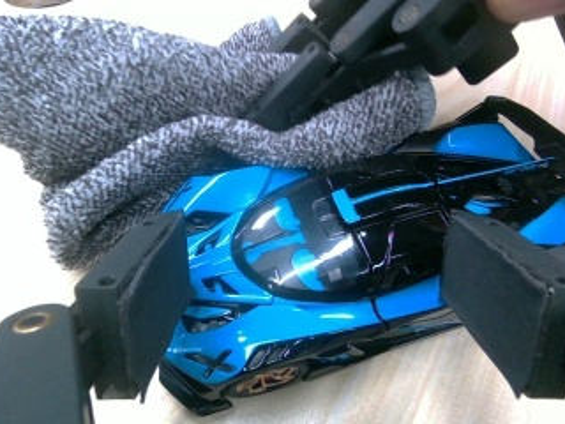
Find the depth of the point at (322,274). I need it in cm.
Answer: The point at (322,274) sits about 10.2 cm away.
camera to the point at (373,324) distance pls
I need it in cm.
Answer: About 9.7 cm.
does the car at (346,265) sit further than 6.2 cm away from the lens
Answer: Yes
camera distance: the point at (548,355) less than the point at (352,133)?
Answer: Yes
Could you estimate how far the point at (406,333) is from the camera in cm?
Answer: I'd say 10.7 cm.
What is the distance between the camera and the point at (133,60) in cm?
Answer: Depth: 11.7 cm.
Estimate the distance between the camera and the point at (378,366). I need it in cm.
Answer: 11.4 cm or so.
